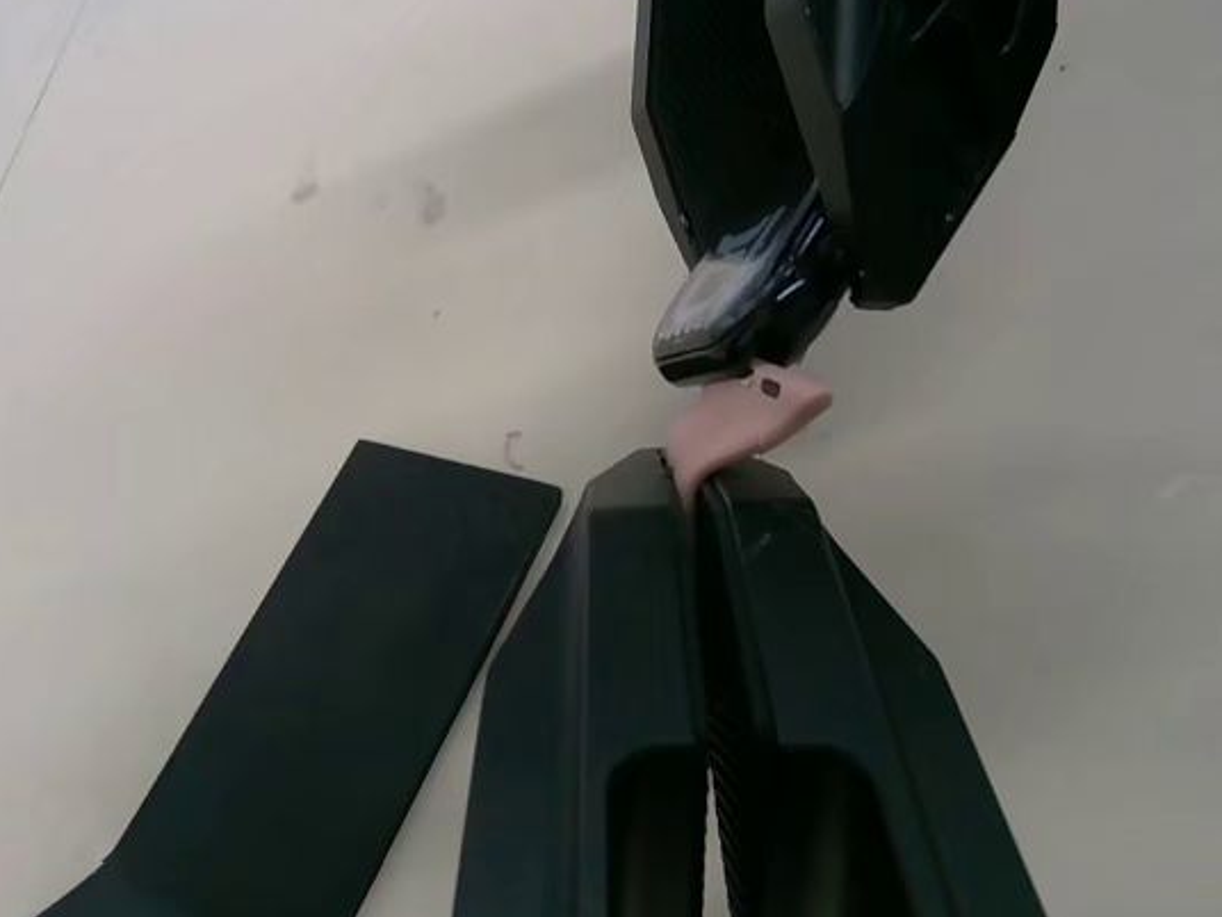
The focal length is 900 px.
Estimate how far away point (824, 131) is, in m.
0.086
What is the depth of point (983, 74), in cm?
8.8
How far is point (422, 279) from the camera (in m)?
0.247
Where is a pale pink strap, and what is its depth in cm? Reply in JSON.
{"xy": [746, 416], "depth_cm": 9.0}
